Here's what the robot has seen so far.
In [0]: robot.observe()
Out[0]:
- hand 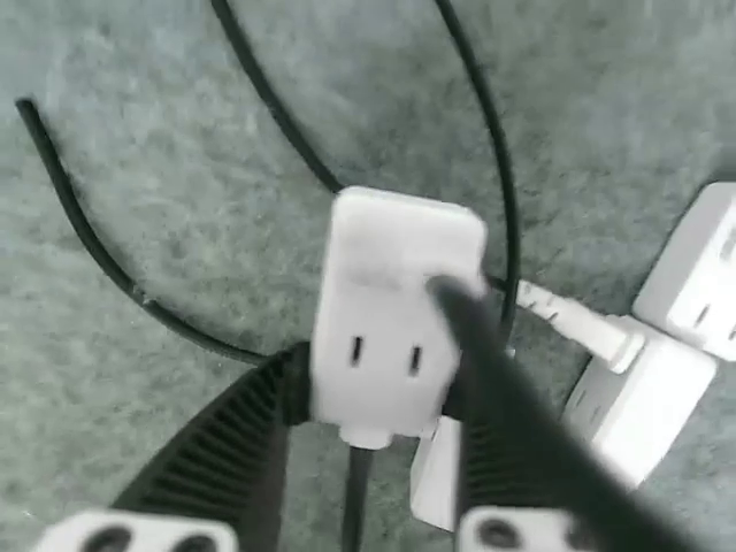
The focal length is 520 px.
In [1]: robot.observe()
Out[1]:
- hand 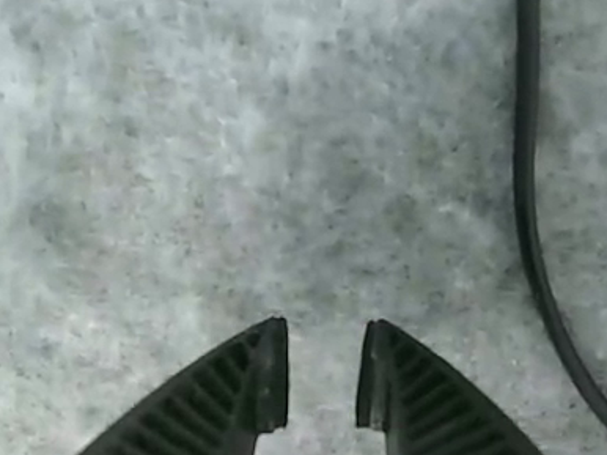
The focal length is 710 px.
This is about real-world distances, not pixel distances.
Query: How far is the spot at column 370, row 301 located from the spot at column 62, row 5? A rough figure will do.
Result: That's roughly 0.08 m.
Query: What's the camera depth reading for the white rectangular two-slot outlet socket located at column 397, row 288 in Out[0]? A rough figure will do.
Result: 0.11 m, roughly.
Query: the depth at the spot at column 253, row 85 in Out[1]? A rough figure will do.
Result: Its depth is about 0.13 m.
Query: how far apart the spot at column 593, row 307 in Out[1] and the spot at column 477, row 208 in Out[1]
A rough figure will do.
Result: About 0.03 m, straight-line.
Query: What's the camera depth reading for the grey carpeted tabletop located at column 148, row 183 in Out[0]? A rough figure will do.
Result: 0.16 m, roughly.
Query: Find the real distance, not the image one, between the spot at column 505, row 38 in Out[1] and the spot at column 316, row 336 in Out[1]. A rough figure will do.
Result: Looks like 0.06 m.
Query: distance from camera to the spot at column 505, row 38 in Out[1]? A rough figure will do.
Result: It's 0.12 m away.
